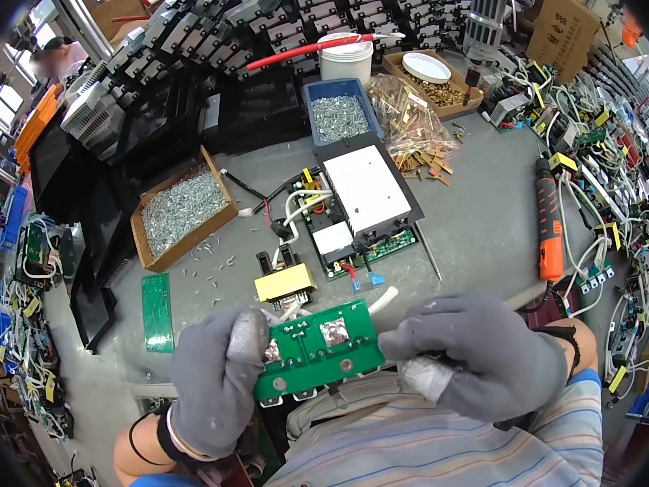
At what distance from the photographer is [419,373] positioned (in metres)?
0.115

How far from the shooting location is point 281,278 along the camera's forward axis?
0.842 feet

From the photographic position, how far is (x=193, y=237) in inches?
12.55

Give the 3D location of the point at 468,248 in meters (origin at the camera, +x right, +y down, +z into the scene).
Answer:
(0.205, 0.008, 0.311)

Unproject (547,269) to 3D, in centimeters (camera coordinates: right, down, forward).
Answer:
(34.5, 4.0, 26.7)

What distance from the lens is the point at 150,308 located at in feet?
1.028

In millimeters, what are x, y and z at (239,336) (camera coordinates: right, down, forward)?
(-47, 52, 126)

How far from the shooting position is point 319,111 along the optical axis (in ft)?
1.155

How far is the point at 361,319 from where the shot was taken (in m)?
0.149

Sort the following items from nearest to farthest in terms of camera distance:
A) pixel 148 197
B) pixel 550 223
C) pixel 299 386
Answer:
pixel 299 386, pixel 550 223, pixel 148 197

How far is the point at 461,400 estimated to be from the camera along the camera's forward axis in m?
0.089

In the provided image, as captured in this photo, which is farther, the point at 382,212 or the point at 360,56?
the point at 360,56

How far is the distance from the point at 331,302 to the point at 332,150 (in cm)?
18.7

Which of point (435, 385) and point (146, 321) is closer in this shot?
point (435, 385)

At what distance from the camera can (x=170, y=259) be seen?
0.313m

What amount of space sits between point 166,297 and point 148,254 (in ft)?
0.239

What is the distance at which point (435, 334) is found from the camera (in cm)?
11.1

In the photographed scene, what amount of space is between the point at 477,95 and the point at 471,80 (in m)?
0.193

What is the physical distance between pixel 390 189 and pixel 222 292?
0.822 ft

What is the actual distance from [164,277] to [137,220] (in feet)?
0.365

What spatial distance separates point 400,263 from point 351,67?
32.7 centimetres

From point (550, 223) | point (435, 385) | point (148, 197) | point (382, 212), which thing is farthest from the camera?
point (148, 197)

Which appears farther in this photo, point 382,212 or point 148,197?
point 148,197
